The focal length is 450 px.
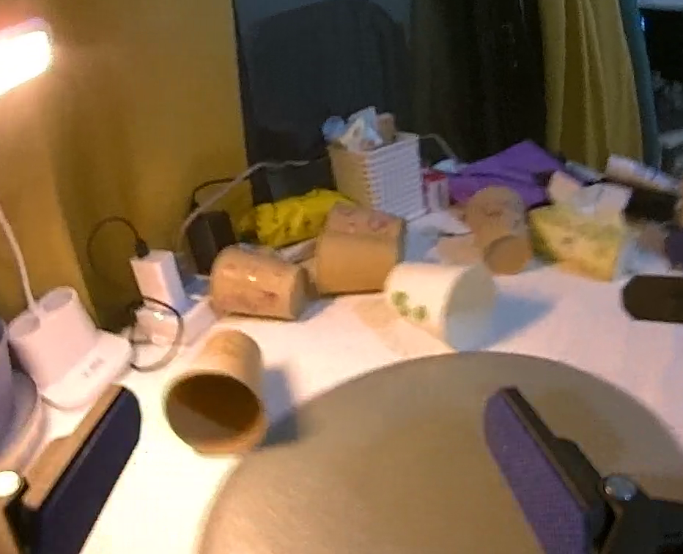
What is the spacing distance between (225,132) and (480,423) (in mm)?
385

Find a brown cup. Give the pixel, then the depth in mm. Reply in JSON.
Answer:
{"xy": [218, 402], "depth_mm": 342}

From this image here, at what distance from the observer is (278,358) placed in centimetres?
40.2

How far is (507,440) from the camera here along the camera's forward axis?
99 mm

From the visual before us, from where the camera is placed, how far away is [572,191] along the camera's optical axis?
46.3 centimetres

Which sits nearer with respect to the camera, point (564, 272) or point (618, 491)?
point (618, 491)

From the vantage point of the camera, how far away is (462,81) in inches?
45.27

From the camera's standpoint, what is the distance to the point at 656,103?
4.301 ft

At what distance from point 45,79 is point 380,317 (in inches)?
15.35

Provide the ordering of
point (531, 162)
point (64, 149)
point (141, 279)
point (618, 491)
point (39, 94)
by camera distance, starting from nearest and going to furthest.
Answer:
1. point (618, 491)
2. point (39, 94)
3. point (64, 149)
4. point (141, 279)
5. point (531, 162)

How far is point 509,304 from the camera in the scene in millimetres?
424

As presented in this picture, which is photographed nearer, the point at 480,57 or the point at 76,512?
the point at 76,512

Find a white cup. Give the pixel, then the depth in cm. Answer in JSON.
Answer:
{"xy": [442, 294], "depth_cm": 35.5}

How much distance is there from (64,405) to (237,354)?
0.19 m

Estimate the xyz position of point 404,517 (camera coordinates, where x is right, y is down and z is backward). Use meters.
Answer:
(0.040, 0.145, -0.241)

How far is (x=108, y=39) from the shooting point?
32.1 centimetres

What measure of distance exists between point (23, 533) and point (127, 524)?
23.8cm

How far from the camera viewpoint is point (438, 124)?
1251mm

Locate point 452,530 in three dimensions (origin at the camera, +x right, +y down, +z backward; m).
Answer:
(0.067, 0.148, -0.227)
